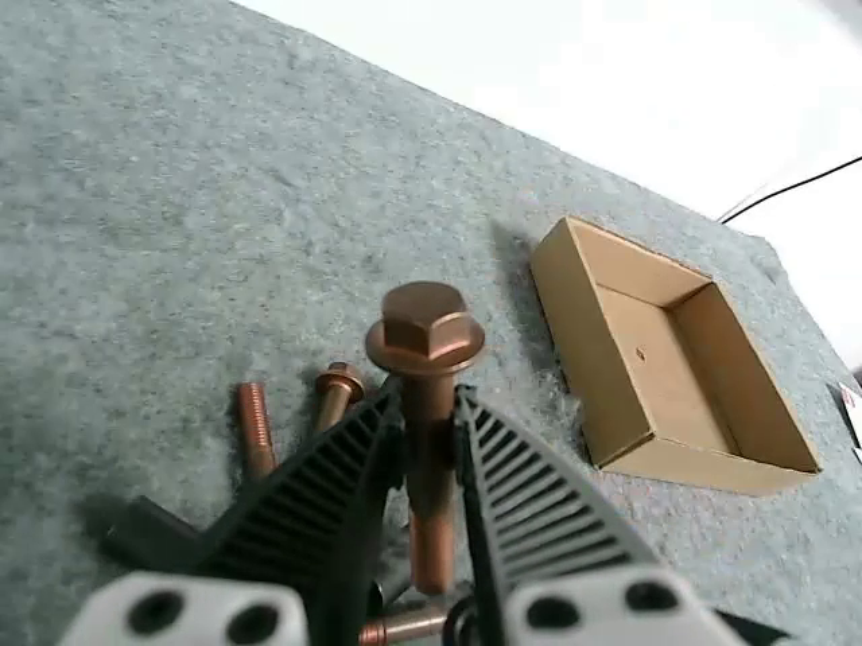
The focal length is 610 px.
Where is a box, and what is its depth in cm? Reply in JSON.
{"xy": [574, 325], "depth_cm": 34.4}
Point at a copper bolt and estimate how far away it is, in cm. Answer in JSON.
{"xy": [424, 335], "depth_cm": 10.7}
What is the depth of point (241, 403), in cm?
21.8
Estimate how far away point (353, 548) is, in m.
0.096
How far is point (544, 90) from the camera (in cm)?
53.0
